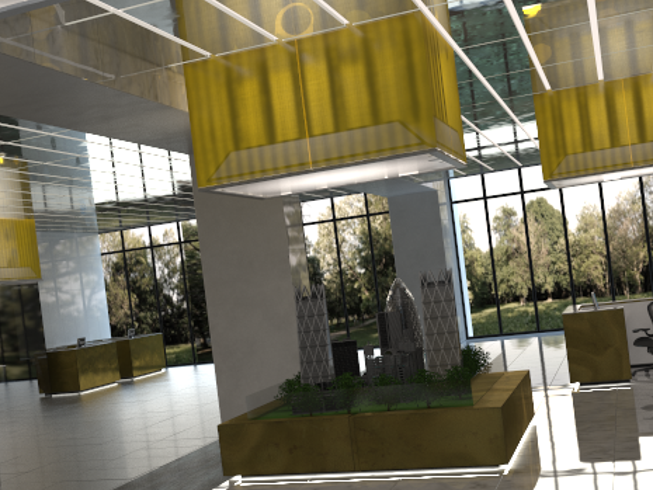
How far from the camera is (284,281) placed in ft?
75.4

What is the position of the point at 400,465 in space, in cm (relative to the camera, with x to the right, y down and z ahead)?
(93, 292, 1696)

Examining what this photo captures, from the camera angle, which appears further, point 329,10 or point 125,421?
point 125,421

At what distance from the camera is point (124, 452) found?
21.9 metres

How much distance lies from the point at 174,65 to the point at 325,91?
2.06 m

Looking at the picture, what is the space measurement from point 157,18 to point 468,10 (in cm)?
462

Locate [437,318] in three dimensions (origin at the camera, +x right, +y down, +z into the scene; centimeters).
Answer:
(154, 110, 1942)

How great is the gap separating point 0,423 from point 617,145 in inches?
604

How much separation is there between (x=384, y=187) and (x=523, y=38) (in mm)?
19524

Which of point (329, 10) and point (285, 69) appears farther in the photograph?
point (285, 69)

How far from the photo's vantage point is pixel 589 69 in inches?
975

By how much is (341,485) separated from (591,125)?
12587 millimetres

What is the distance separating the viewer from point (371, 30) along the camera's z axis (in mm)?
16741

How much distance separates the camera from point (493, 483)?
52.2ft

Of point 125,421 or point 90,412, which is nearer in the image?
point 125,421

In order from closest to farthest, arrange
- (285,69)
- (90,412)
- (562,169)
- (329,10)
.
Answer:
(329,10) < (285,69) < (562,169) < (90,412)

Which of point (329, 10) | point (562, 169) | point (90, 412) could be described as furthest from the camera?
point (90, 412)

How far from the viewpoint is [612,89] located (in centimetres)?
2688

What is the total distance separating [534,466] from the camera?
1702 cm

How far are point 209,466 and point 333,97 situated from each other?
20.2ft

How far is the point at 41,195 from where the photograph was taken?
104 feet

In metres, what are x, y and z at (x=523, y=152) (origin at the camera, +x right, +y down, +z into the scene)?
(5.56, -2.73, 41.16)

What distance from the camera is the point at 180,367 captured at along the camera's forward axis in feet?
161
